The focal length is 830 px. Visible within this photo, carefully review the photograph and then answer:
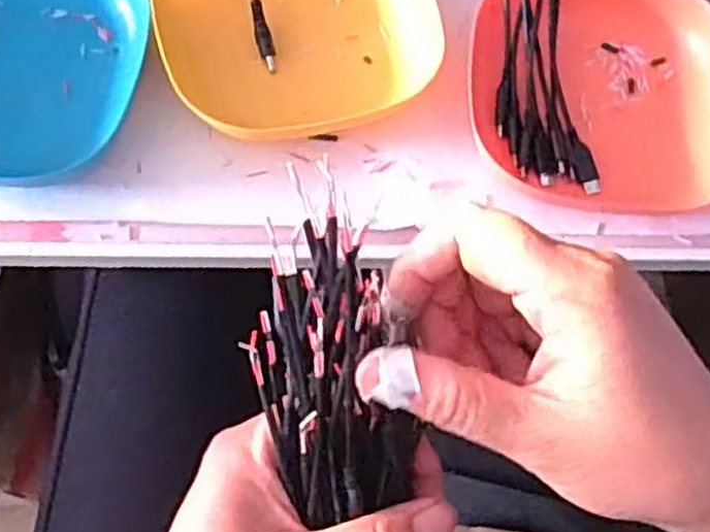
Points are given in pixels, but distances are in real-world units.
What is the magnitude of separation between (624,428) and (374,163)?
0.211 meters

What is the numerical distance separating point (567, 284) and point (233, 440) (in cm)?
12.7

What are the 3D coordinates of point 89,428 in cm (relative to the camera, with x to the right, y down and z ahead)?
(-13.2, 8.1, 41.2)

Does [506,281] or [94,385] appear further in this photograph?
[94,385]

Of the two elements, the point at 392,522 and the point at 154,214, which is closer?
the point at 392,522

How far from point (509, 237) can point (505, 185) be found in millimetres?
170

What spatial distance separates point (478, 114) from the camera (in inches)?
16.63

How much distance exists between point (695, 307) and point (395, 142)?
0.364m

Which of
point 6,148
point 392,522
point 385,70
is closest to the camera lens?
point 392,522

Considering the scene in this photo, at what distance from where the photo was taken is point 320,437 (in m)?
0.276

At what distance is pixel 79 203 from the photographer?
39.6 centimetres

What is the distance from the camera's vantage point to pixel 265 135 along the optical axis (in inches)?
16.43

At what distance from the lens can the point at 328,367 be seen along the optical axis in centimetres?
27.0

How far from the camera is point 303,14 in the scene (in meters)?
0.445

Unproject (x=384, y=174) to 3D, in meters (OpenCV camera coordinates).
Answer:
(0.014, -0.046, 0.415)

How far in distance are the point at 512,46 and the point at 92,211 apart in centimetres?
22.6

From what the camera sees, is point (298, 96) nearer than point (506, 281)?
No

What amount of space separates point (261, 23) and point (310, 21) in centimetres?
2.7

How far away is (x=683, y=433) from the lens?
245mm

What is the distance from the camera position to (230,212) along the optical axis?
40.4cm

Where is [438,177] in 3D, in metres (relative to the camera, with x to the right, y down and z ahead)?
(0.041, -0.044, 0.416)

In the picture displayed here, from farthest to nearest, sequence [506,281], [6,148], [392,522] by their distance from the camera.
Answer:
1. [6,148]
2. [392,522]
3. [506,281]

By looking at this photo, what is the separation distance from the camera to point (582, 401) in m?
0.246
